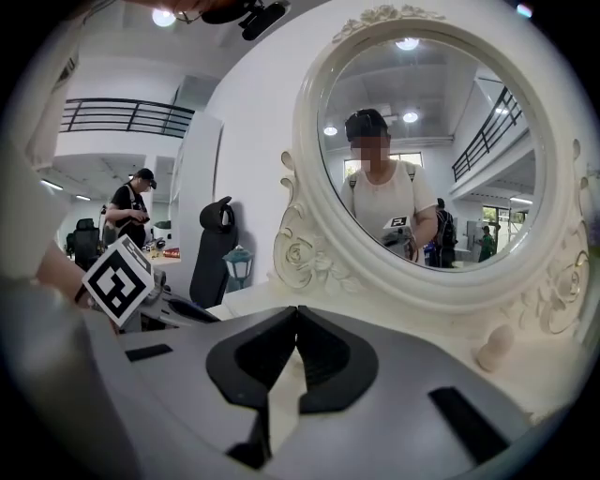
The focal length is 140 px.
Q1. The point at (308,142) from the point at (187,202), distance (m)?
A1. 0.986 meters or so.

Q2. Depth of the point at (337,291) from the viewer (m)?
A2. Around 0.245 meters.

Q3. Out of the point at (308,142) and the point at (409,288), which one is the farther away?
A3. The point at (308,142) is farther.

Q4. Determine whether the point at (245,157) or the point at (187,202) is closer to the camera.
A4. The point at (245,157) is nearer.

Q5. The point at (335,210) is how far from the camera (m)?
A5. Close to 0.229 meters.

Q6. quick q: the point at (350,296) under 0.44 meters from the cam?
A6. Yes

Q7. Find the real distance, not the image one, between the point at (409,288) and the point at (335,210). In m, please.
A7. ~0.162 meters

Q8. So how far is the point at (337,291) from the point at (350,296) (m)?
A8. My estimate is 0.026 meters.

